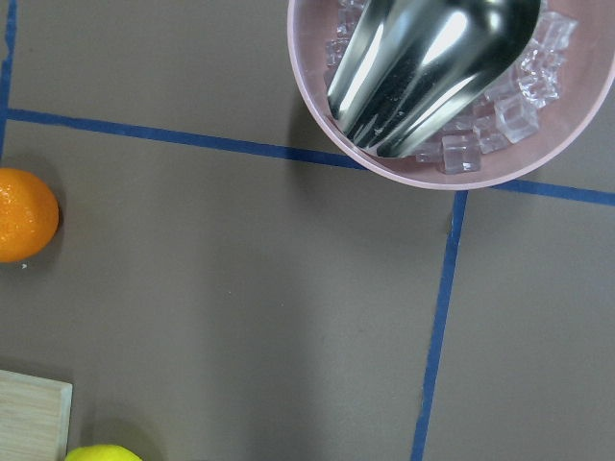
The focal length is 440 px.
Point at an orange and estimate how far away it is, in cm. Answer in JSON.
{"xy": [29, 204], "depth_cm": 35.4}
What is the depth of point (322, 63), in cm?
32.0
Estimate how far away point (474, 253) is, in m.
0.371
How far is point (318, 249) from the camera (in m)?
0.380
